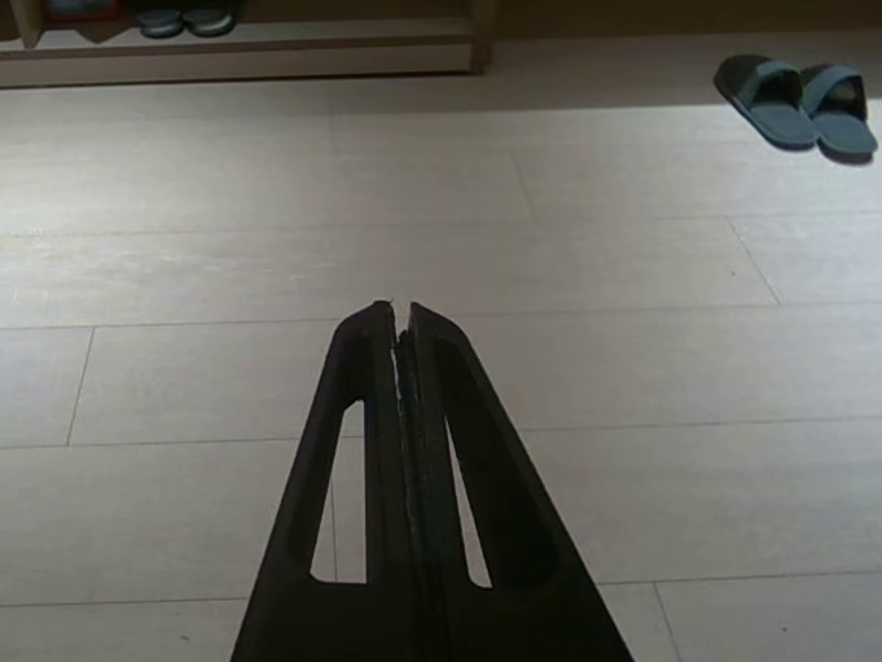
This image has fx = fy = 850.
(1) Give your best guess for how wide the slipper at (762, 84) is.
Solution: Roughly 11.4 cm.
